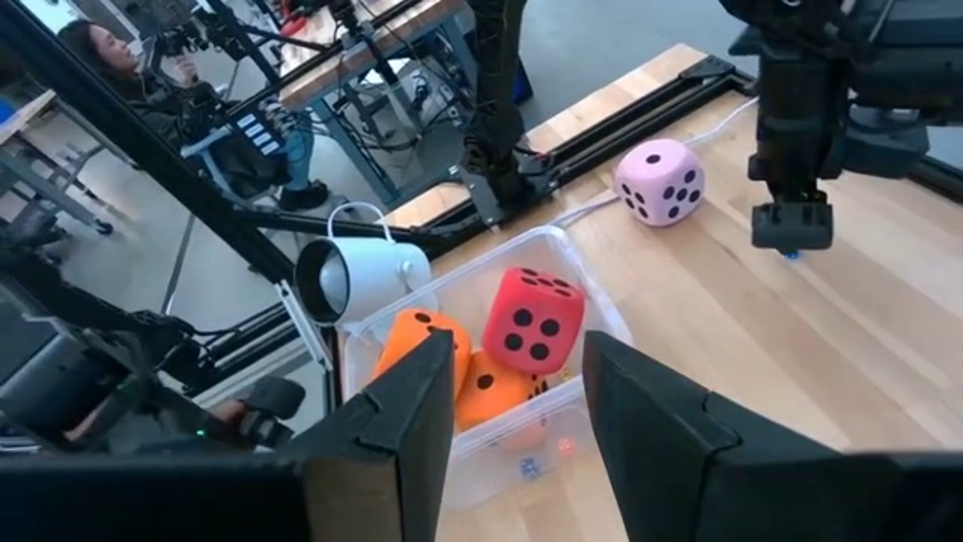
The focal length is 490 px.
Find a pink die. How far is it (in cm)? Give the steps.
Position in the image: (659, 178)
Edge pixels: (637, 148), (685, 215)
Size in pixels = sqrt((685 - 637)**2 + (215 - 148)**2) = 82 px
Real size ~ 10.3 cm
Depth = focal length * real size / size in pixels = 490 * 10.3 / 82 = 61.5 cm
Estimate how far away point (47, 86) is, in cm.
51.5
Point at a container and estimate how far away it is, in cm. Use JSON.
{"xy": [492, 465], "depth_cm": 44.8}
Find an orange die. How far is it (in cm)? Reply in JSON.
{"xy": [416, 321], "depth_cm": 47.7}
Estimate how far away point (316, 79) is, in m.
1.762
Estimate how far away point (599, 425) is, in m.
0.097
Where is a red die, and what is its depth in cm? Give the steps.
Position in the image: (533, 325)
Edge pixels: (518, 367), (551, 275)
Size in pixels = sqrt((551 - 518)**2 + (367 - 275)**2) = 98 px
Real size ~ 9.1 cm
Depth = focal length * real size / size in pixels = 490 * 9.1 / 98 = 45.5 cm
